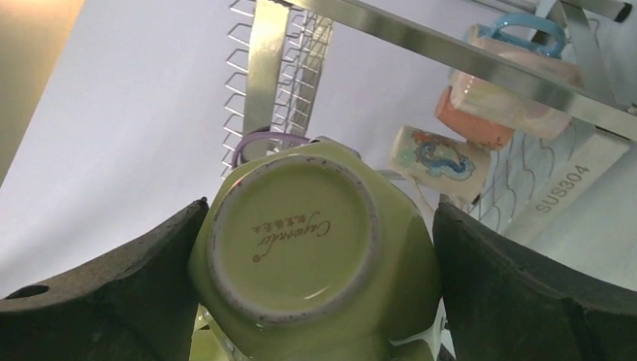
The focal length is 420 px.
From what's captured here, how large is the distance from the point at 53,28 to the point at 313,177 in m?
1.373

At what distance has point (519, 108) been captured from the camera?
430 millimetres

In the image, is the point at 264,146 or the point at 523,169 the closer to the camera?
the point at 264,146

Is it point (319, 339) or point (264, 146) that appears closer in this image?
point (319, 339)

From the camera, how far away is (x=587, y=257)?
40.3 centimetres

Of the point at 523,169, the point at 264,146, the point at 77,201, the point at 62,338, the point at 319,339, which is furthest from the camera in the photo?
the point at 77,201

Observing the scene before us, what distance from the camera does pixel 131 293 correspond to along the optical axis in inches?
3.30

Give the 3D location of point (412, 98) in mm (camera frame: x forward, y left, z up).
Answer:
(891, -203, 177)

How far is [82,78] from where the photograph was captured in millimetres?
913

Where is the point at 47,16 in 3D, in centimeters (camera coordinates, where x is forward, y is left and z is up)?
(119.2, 78.0, 47.4)

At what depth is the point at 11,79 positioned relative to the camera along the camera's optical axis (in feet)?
3.946

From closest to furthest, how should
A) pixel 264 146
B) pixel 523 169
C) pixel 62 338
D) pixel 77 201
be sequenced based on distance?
1. pixel 62 338
2. pixel 264 146
3. pixel 523 169
4. pixel 77 201

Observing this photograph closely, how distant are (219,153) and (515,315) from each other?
859 millimetres

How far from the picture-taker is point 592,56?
0.406 metres

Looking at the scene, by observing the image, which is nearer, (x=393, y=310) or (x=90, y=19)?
(x=393, y=310)

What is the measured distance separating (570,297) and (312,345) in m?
0.059

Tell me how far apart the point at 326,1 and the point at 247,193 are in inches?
9.91

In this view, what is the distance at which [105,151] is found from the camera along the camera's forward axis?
90.5 cm

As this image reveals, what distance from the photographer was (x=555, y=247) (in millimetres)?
465

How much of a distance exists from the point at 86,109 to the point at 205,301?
37.27 inches

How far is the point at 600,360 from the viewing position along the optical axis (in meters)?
0.058

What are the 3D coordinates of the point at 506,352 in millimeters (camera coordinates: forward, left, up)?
(87, -39, -36)

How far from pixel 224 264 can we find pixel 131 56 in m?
0.939
